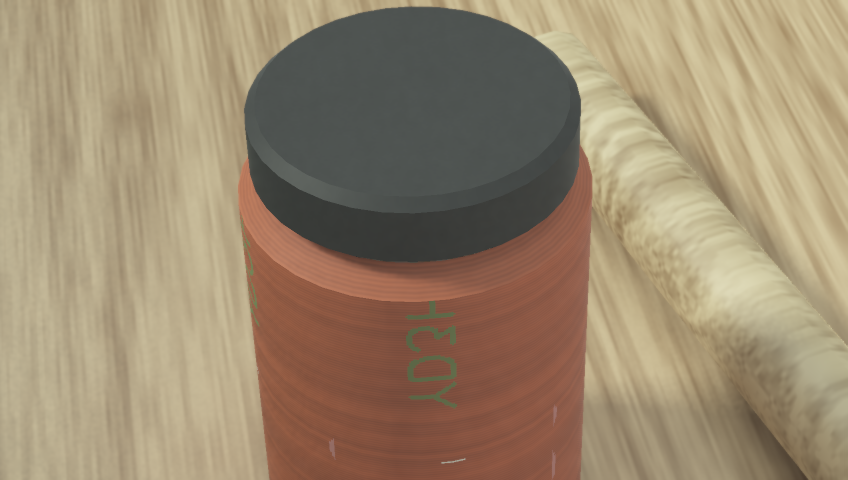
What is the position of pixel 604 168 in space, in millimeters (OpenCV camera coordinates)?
(44, -17, 479)

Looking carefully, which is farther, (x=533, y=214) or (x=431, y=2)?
(x=431, y=2)

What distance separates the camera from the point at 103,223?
1.640 ft

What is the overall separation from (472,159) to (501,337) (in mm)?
35

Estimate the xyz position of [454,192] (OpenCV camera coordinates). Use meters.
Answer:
(0.005, -0.008, 0.333)

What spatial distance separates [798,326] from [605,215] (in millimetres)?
68

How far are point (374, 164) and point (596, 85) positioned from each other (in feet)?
0.551

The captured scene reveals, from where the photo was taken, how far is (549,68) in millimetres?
359

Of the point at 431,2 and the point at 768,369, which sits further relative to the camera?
the point at 431,2

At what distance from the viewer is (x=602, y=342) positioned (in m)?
0.463

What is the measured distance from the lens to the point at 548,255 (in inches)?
13.76

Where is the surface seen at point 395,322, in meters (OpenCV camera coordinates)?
(-0.005, 0.015, 0.346)

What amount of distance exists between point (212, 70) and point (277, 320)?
20.0 cm

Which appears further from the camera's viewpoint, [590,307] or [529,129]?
[590,307]

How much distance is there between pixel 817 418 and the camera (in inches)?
16.24

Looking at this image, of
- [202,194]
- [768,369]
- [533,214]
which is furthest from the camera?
[202,194]

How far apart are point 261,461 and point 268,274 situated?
92mm

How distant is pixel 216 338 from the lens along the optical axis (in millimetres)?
467

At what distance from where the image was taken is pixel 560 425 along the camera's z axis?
38.3cm

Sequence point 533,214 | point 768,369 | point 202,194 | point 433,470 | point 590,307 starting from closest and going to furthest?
point 533,214
point 433,470
point 768,369
point 590,307
point 202,194

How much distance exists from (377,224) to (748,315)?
12.9 centimetres

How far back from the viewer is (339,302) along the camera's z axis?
34.6 cm

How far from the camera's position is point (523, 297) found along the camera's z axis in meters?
0.350
